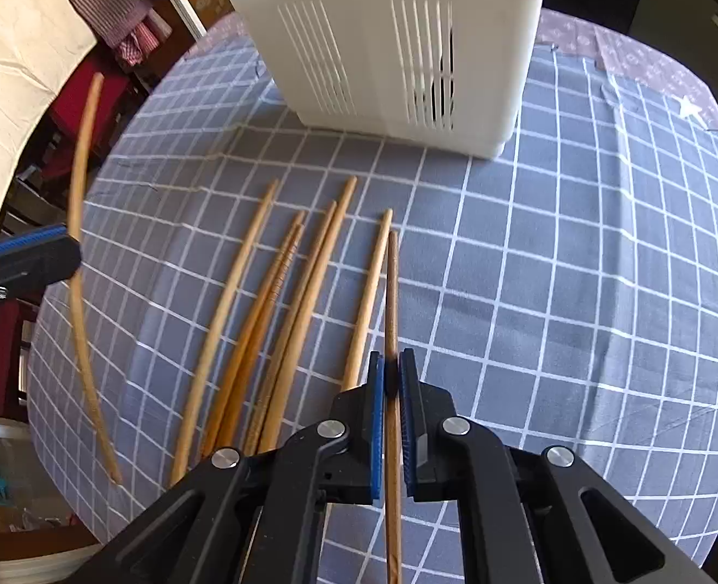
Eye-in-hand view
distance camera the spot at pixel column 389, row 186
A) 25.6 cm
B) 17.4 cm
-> B) 17.4 cm
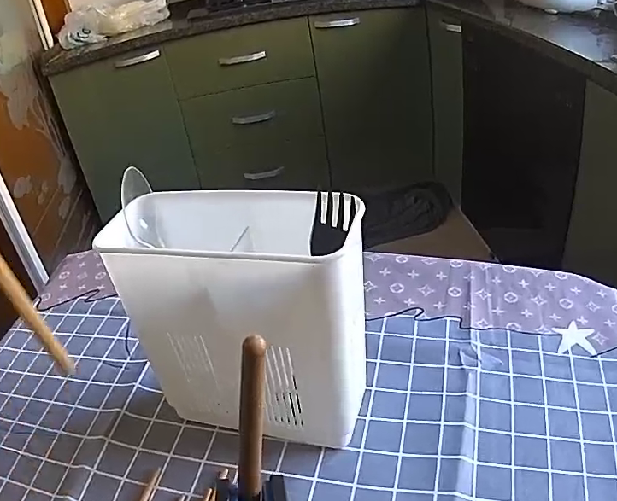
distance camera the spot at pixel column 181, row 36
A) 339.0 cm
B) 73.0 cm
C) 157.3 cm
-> C) 157.3 cm
